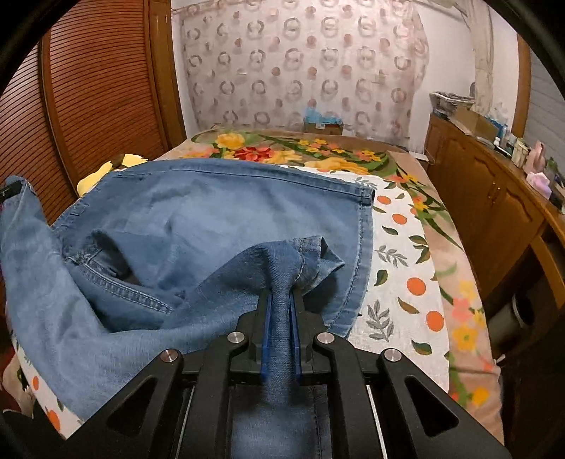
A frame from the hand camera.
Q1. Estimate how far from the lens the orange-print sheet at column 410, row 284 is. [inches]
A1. 8.0 in

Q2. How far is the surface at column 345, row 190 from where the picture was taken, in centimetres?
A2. 27.5 cm

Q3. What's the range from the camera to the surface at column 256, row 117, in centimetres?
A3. 177.0 cm

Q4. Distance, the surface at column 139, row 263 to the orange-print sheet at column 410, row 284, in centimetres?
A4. 27.0 cm

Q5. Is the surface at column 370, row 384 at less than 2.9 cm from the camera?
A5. no

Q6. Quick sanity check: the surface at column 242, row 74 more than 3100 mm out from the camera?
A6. no

